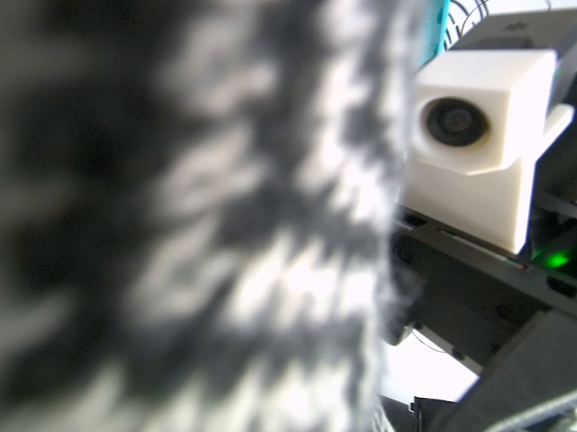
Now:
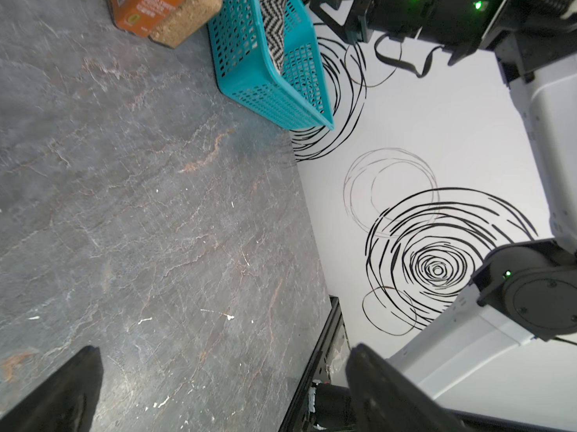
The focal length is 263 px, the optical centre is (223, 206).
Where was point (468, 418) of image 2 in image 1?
out of view
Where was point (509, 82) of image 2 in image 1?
out of view
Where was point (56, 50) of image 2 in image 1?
out of view
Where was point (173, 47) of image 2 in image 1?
out of view
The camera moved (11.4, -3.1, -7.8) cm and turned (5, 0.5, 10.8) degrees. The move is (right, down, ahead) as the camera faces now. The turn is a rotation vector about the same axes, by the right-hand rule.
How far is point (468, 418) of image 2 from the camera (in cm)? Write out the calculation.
Same point in image 1: out of view, so can't triangulate
Estimated depth ≈ 60.3 cm
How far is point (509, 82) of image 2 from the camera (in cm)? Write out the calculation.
Same point in image 1: out of view, so can't triangulate
Estimated depth ≈ 27.0 cm
